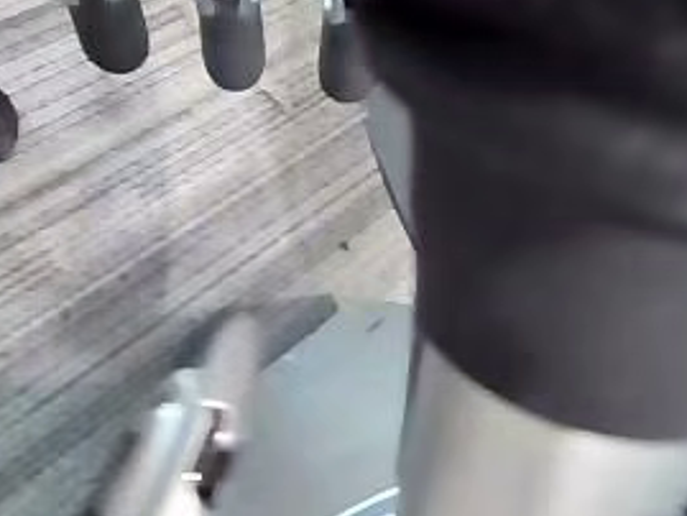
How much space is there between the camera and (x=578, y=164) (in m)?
0.058

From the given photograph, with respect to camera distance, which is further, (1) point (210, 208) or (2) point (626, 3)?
(1) point (210, 208)

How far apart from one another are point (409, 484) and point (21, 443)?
0.479 metres

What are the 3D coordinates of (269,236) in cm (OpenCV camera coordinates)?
(-6.0, -1.8, 61.3)

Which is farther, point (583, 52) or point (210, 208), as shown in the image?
point (210, 208)

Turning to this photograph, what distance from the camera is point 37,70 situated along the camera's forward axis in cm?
50.4

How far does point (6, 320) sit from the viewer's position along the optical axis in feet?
1.653

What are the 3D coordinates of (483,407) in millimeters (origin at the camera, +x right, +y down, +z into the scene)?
(14, 15, 81)

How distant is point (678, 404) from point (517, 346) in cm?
1.5

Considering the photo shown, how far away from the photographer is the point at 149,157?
552 millimetres

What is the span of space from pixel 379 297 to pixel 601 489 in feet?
1.975

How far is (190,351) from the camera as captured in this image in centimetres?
57.9

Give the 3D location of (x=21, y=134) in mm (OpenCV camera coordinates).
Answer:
(-215, -83, 502)

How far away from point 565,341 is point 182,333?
1.729ft

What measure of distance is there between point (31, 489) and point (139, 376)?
99mm

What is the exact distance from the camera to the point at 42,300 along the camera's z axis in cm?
51.6

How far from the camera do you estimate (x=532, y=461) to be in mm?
80

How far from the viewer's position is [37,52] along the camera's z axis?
1.652 feet

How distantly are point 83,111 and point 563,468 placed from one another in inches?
19.84

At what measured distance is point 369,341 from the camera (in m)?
0.582
